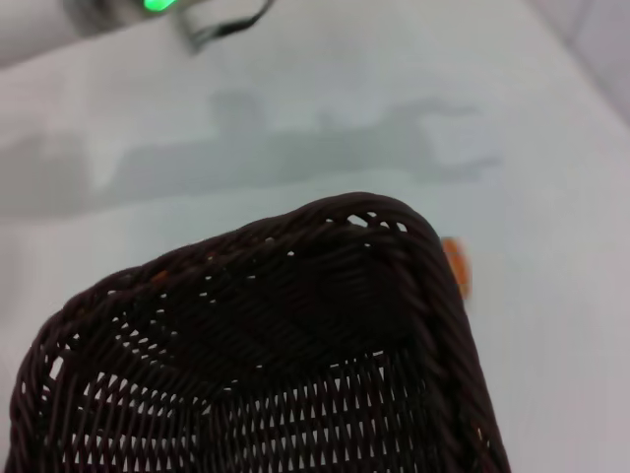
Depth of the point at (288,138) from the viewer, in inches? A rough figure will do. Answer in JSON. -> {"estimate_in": 21}
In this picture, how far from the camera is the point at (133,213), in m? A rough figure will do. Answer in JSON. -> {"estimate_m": 0.47}
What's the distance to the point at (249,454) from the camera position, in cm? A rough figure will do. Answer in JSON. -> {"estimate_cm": 35}
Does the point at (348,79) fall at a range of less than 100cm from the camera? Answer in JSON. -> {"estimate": true}
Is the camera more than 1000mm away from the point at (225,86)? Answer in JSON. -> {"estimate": false}
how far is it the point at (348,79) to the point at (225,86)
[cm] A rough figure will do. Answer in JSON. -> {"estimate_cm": 12}
